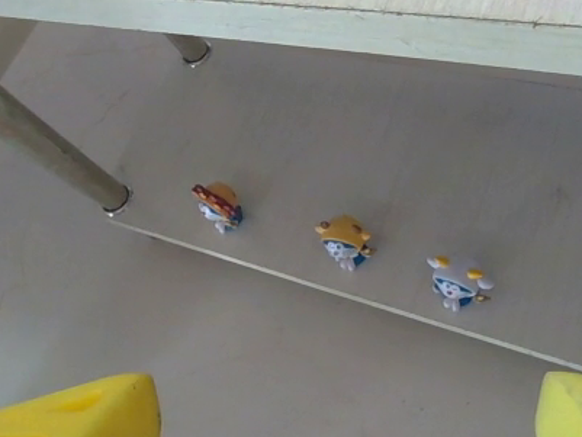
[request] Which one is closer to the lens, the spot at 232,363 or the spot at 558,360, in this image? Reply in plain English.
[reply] In this photo, of the spot at 232,363 and the spot at 558,360, the one closer to the camera is the spot at 558,360.
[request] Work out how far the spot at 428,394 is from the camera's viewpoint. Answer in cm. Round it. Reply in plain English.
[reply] Judging by eye, the spot at 428,394 is 42 cm from the camera.
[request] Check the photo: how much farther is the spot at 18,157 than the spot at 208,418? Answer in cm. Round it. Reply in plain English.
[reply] The depth gap between the spot at 208,418 and the farther spot at 18,157 is 20 cm.
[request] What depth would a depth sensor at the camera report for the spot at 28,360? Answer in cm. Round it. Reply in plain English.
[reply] The spot at 28,360 is at a depth of 56 cm.
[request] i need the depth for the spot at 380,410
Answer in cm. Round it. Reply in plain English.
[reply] Relative to the camera, the spot at 380,410 sits at a depth of 43 cm.
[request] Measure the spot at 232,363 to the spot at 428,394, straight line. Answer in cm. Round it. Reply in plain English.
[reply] A straight line from the spot at 232,363 to the spot at 428,394 would be 16 cm long.
